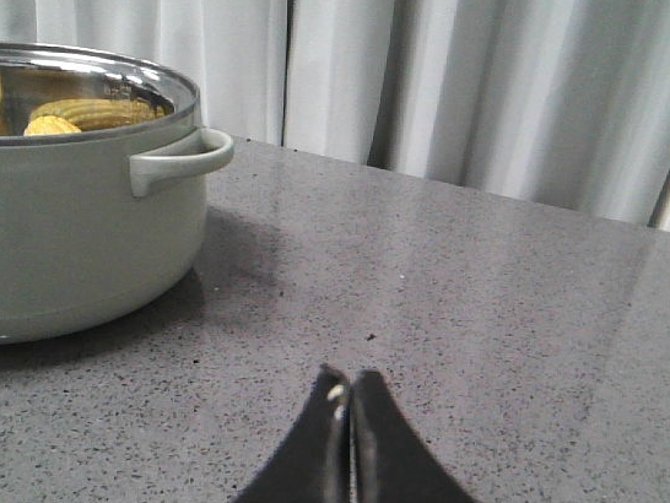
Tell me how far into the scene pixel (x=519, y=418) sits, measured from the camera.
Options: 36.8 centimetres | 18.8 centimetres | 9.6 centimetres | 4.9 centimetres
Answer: 36.8 centimetres
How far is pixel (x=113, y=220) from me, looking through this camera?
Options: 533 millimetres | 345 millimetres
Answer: 345 millimetres
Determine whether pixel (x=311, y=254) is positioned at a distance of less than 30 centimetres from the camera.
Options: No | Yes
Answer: No
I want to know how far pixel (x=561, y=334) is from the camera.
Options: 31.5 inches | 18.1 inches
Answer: 18.1 inches
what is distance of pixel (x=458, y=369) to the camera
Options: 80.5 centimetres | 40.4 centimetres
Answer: 40.4 centimetres
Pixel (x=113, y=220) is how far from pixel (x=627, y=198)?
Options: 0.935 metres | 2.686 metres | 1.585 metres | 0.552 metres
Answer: 0.552 metres
